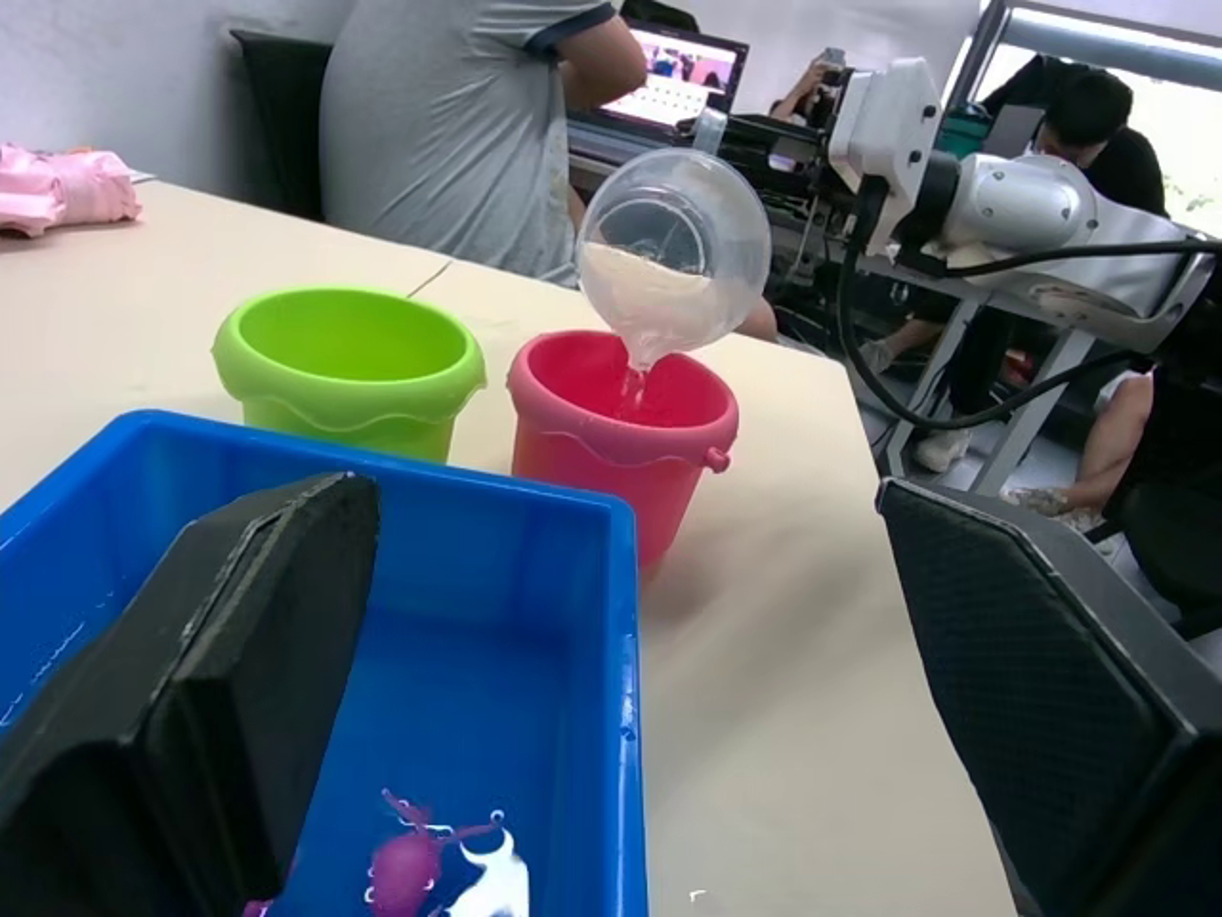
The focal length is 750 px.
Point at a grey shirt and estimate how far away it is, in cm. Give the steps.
Location: (443, 94)
Endpoints: (323, 103), (565, 139)
Size in pixels = √((565 − 323)² + (139 − 103)²) = 245 px
Actual size ≈ 33.1 cm
Distance from the camera = focal length × actual size / size in pixels = 750 × 33.1 / 245 = 101.3 cm
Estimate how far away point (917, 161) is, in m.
0.314
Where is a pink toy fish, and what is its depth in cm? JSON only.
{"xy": [405, 860], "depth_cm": 20.8}
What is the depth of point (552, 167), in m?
1.085
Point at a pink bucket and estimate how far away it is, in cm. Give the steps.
Location: (646, 449)
Endpoints: (518, 353), (695, 483)
Size in pixels = √((695 − 518)² + (483 − 353)²) = 220 px
Actual size ≈ 10.0 cm
Distance from the camera = focal length × actual size / size in pixels = 750 × 10.0 / 220 = 34.1 cm
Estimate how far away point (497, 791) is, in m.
0.239
